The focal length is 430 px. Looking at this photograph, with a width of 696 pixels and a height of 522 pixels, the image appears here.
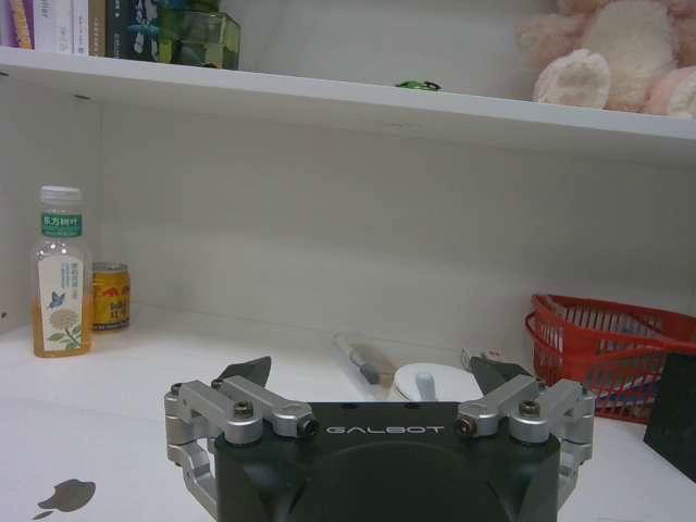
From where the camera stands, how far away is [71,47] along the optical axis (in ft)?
1.608

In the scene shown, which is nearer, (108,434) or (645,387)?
(108,434)

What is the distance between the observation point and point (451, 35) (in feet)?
2.027

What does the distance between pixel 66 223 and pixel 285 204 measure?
299 mm

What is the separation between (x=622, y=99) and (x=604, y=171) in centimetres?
17.1

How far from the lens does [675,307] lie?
0.654 m

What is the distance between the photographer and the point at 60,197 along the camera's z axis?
1.614 ft

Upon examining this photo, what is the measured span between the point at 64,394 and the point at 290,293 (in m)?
0.346

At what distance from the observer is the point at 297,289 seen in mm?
709

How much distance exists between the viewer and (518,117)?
0.406 m

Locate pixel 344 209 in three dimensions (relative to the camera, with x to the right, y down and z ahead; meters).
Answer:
(-0.007, -0.090, 0.676)

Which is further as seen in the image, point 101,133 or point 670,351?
point 101,133

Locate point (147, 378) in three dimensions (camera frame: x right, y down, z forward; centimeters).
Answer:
(-23.4, 13.1, 49.5)

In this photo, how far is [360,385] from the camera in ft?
1.763

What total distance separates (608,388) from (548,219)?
10.17 inches

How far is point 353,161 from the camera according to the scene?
2.166ft

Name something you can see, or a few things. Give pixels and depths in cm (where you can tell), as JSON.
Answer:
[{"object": "tiny green toy car", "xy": [417, 85]}, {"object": "white mug", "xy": [434, 384]}, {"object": "red basket", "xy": [613, 348], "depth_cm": 49.9}, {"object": "slim silver laptop", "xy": [66, 496], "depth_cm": 29.8}]

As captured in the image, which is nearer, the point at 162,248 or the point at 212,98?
the point at 212,98
